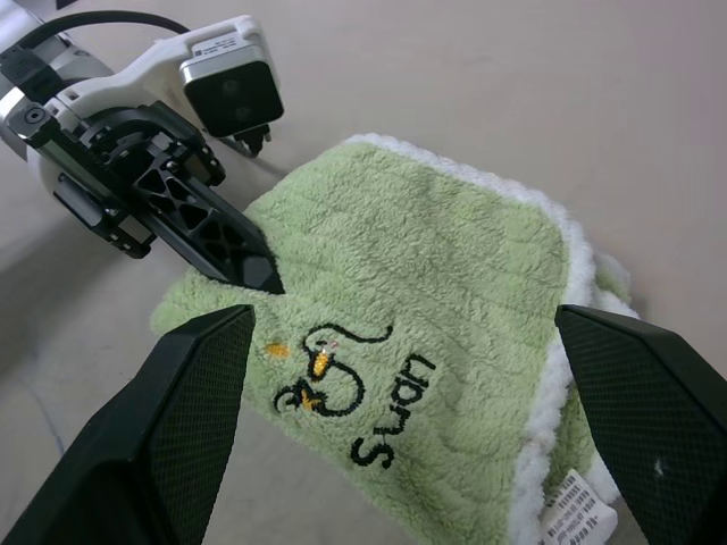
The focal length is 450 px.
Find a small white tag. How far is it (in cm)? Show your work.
Position in the image: (228, 42)
Endpoints: (193, 53), (241, 38)
Size in the image = sqrt((241 - 193)**2 + (53 - 38)**2) = 50 px
Physical size ~ 2.1 cm
Distance from the camera = focal length * physical size / size in the image = 450 * 2.1 / 50 = 18.9 cm
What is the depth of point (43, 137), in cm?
15.3
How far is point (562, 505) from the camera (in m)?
0.127
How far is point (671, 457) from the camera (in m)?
0.065
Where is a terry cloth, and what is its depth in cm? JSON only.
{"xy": [407, 357], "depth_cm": 14.4}
